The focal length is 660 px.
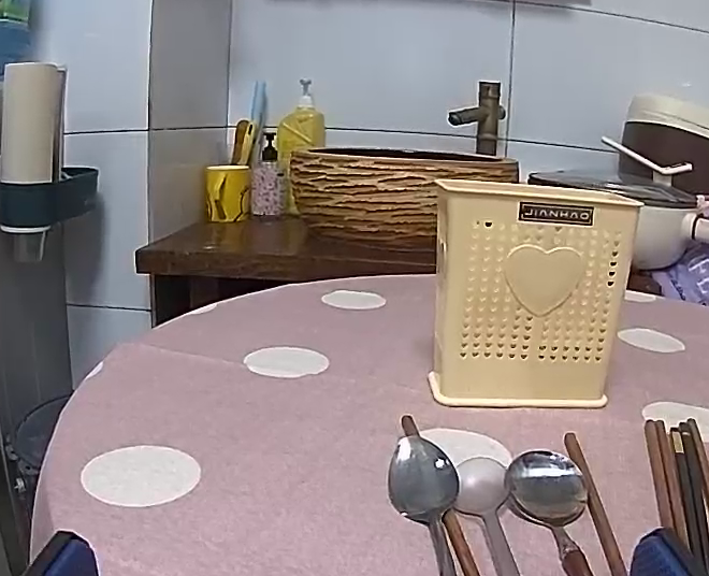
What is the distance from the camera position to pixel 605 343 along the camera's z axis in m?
0.455

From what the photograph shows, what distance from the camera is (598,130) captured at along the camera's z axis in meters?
1.299

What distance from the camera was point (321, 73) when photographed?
1337 millimetres

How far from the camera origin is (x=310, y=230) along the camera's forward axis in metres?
1.081

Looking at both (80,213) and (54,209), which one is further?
(80,213)

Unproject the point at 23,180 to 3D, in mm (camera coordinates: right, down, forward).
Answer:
(-446, -153, 808)

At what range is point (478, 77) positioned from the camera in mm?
1304

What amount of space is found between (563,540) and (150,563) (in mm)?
200

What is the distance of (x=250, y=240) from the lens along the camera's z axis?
3.509 ft

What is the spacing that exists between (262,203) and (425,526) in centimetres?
101.3

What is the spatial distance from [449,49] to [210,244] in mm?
652

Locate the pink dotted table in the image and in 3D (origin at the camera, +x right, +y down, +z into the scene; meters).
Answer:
(252, 509), at (-0.053, 0.114, 0.327)

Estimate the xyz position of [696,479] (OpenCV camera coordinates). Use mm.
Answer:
(206, 112, 347)

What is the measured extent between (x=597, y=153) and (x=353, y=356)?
97.6cm

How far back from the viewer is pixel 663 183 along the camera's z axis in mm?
985

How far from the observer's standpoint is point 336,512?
32.8 centimetres

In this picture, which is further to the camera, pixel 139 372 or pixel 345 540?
pixel 139 372

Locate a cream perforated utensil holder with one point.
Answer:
(532, 291)

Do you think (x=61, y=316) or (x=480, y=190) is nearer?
(x=480, y=190)
